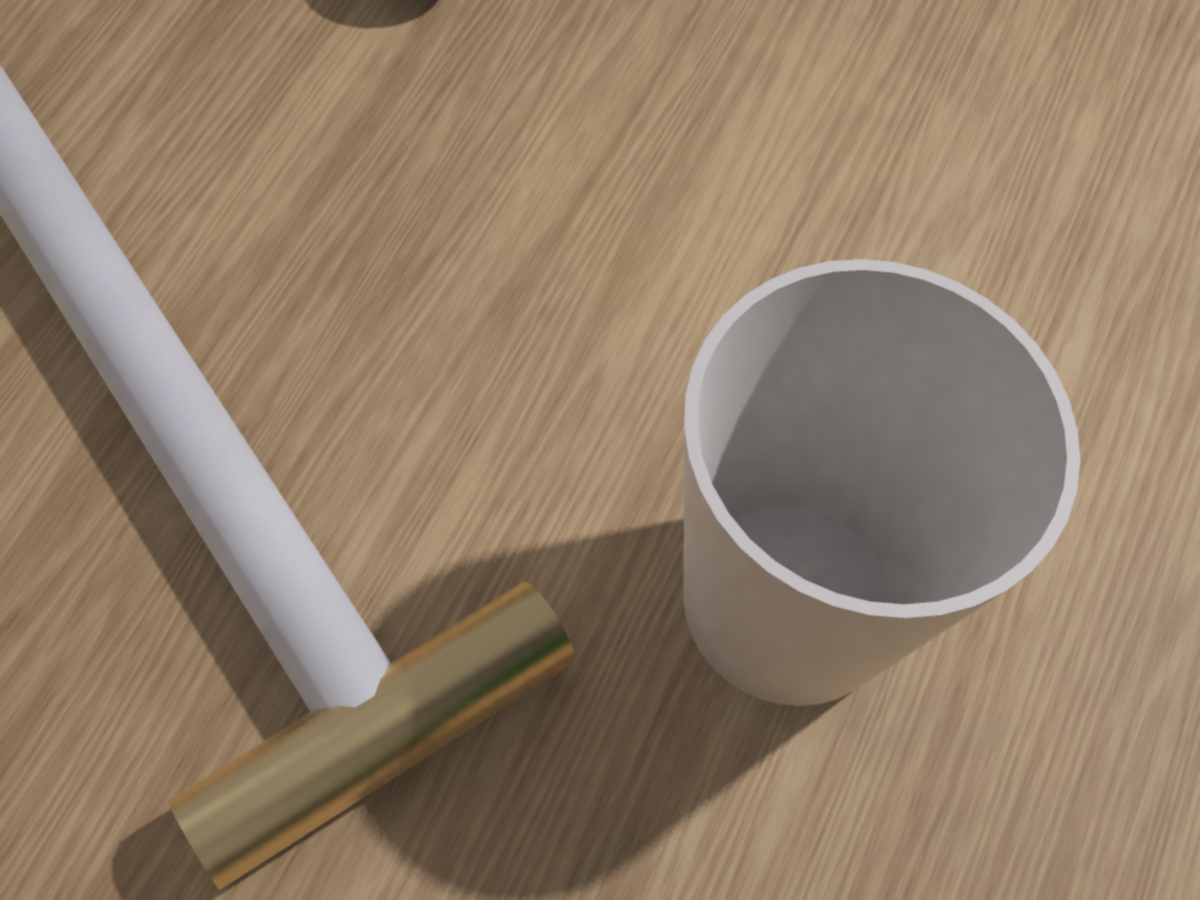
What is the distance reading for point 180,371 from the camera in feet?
1.433

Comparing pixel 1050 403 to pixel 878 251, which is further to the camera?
pixel 878 251

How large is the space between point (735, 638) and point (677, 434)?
0.309 feet

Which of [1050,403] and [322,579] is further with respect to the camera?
[322,579]

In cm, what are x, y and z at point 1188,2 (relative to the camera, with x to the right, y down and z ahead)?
(21.8, -16.6, 56.0)

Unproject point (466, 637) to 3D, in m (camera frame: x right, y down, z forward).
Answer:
(-0.036, 0.050, 0.406)

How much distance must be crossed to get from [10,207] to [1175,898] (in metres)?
0.394

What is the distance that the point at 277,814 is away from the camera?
38.3 centimetres

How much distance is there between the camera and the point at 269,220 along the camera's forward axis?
19.27 inches

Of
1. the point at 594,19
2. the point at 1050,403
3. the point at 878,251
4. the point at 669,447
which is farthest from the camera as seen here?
the point at 594,19

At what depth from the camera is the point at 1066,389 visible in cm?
48.3

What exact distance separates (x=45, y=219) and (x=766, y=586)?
25.6cm

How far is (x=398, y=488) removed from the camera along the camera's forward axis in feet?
1.481

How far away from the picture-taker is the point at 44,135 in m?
0.476

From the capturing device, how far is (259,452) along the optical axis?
453 millimetres

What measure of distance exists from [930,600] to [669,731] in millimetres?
82

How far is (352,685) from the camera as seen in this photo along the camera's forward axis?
0.398 metres
